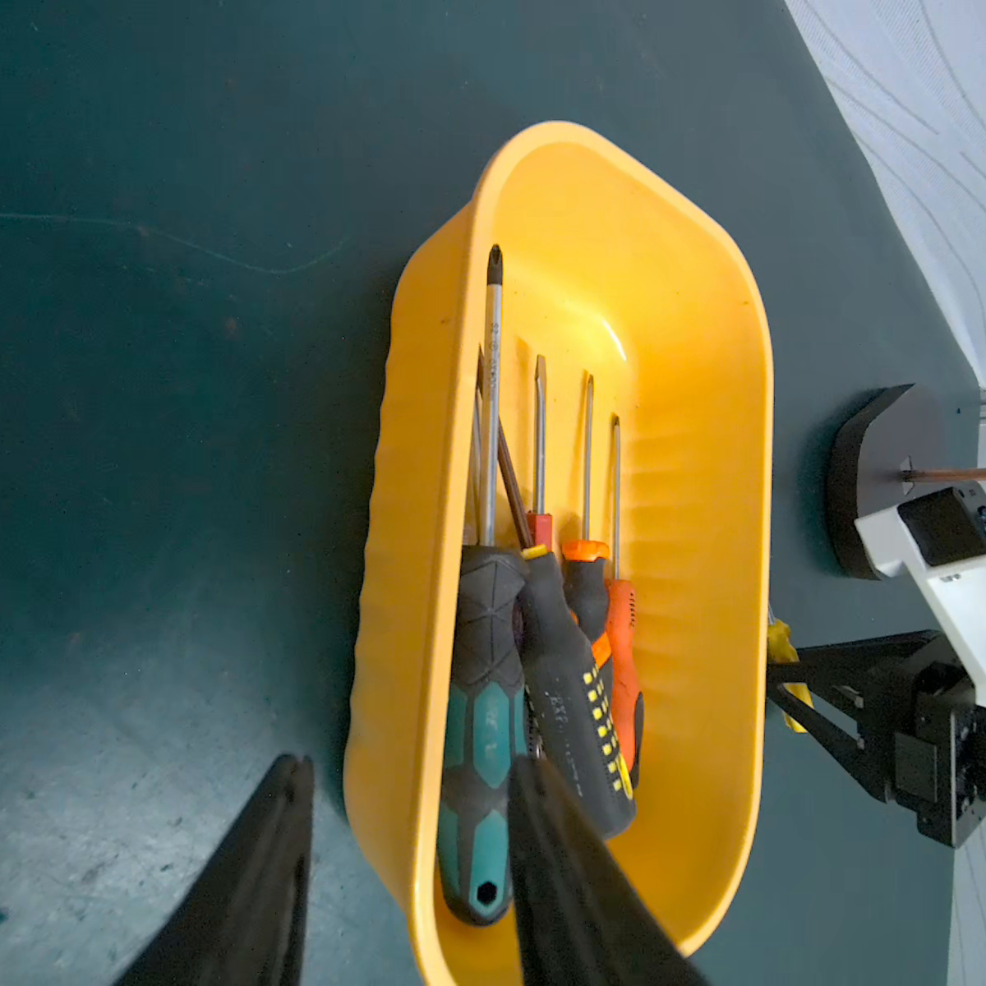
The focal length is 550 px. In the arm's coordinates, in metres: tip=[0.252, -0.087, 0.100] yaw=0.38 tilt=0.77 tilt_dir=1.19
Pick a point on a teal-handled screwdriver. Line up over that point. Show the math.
Teal-handled screwdriver: at (484, 724)
Going straight down, the gripper lands at: (252, 673)
Gap right in the picture ≈ 0.055 m
Gap up in the picture ≈ -0.012 m
Picture right, in the arm's axes = (cos(yaw), sin(yaw)) = (cos(0.38), sin(0.38)) = (0.929, 0.371)
Picture up, in the arm's axes = (-sin(yaw), cos(yaw)) = (-0.371, 0.929)
Move = gap right × picture right + gap up × picture up = 0.055 × (0.929, 0.371) + (-0.012) × (-0.371, 0.929) = (0.056, 0.009) m
Target = tip + move = (0.252, -0.087) + (0.056, 0.009) = (0.308, -0.078) m
Length of the move = √(0.056² + 0.009²) = 0.057 m
Lined up already (within 0.02 m)? 0.057 ≥ 0.02, so no
